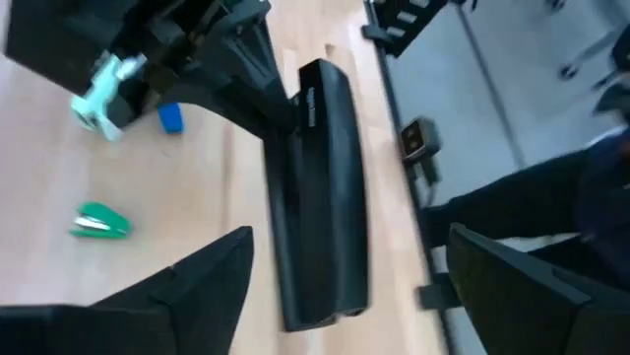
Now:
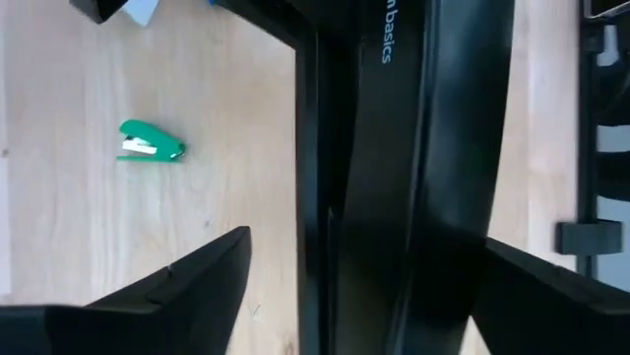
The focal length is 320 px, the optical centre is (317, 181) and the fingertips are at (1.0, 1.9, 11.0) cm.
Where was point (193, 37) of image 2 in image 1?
[150, 152]
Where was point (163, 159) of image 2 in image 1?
[113, 235]
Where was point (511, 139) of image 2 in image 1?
[375, 228]
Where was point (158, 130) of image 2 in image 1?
[113, 212]
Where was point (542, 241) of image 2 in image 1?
[409, 301]
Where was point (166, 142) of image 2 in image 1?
[119, 221]
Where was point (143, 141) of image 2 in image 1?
[98, 220]
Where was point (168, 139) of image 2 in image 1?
[121, 219]
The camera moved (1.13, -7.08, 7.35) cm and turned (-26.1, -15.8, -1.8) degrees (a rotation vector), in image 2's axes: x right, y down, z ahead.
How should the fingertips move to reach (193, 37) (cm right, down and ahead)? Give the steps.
Match in image 1: (150, 152)
Lens distortion: small
Corrected for the turn = (150, 152) rotated by (26.1, 15.8, 1.8) degrees = (238, -6)
Disparity in x = 238 - 193 = 45 px
Pixels from centre = 238 - 317 = -79 px
Depth = (focal length * move right - pixels from centre * move ahead) / disparity = (320 * 1.13 - (-79) * 7.35) / 45 = (361.6 - (-580.65)) / 45 = 942.25 / 45 = 20.9 cm
Right of the camera = (x - centre x) * depth / focal length = (193 - 317) * 20.9 / 320 = -8.1 cm
Down from the camera = (y - centre y) * depth / focal length = (37 - 181) * 20.9 / 320 = -9.4 cm
Offset = (right, down, depth) - fingertips = (-8.1, -9.4, 20.9) - (1.0, 1.9, 11.0) = (-9.1, -11.3, 9.9) cm
If I closed now, would that point be between the fingertips? no
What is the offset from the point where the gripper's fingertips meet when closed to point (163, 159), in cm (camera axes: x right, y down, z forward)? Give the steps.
Match in image 1: (113, 235)
Lens distortion: small
Corrected for the turn = (113, 235) rotated by (26.1, 15.8, 1.8) degrees = (218, 83)
Disparity in y = 83 - 159 = -76 px
Pixels from centre = 83 - 181 = -98 px
Depth = (focal length * move down - pixels from centre * move ahead) / disparity = (320 * (-7.08) - (-98) * 7.35) / (-76) = (-2265.6 - (-720.3)) / (-76) = -1545.3 / (-76) = 20.3 cm
Right of the camera = (x - centre x) * depth / focal length = (163 - 317) * 20.3 / 320 = -9.8 cm
Down from the camera = (y - centre y) * depth / focal length = (159 - 181) * 20.3 / 320 = -1.4 cm
Offset = (right, down, depth) - fingertips = (-9.8, -1.4, 20.3) - (1.0, 1.9, 11.0) = (-10.8, -3.3, 9.3) cm
If I closed now, would that point be between the fingertips? no
